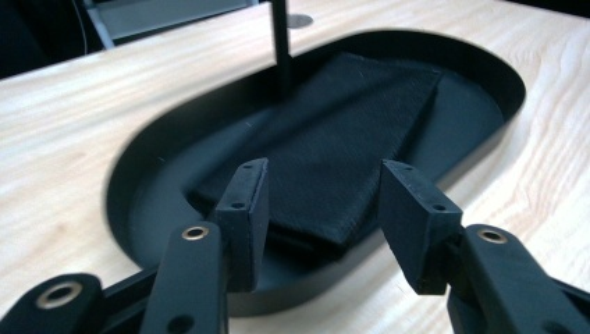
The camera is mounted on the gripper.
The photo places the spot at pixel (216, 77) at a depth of 295 millimeters.
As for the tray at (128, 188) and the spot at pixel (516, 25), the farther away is the spot at pixel (516, 25).
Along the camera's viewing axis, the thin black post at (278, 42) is 217 millimeters out.
